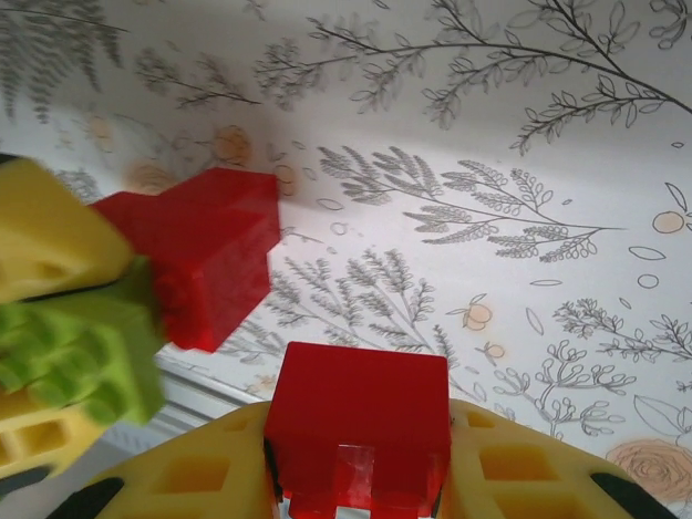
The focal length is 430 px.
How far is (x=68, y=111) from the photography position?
0.677ft

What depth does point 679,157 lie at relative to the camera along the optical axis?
0.13m

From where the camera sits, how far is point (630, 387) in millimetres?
173

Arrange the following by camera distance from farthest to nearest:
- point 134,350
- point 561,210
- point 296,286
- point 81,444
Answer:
point 296,286, point 561,210, point 81,444, point 134,350

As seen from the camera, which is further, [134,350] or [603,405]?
[603,405]

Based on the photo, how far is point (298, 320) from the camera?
0.721ft

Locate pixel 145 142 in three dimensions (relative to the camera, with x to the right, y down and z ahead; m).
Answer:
(-0.093, -0.054, 0.199)

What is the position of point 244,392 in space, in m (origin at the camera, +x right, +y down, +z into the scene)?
(-0.063, 0.082, 0.266)

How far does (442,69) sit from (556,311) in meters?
0.10

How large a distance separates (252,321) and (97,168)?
0.11m

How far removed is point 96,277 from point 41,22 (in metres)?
0.15

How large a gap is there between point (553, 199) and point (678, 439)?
0.393 feet

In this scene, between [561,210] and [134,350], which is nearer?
[134,350]

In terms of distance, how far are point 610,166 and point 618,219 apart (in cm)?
1.9

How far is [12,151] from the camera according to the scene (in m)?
0.23

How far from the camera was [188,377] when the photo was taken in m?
0.28

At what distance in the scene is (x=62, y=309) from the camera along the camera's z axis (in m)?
0.10

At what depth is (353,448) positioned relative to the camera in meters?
0.07

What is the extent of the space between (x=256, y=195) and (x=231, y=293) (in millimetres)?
50

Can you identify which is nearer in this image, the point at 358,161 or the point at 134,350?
the point at 134,350

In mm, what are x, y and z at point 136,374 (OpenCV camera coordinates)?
(-49, 27, 102)

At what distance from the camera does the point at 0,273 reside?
0.10m

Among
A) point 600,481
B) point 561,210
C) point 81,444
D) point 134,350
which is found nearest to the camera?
point 600,481
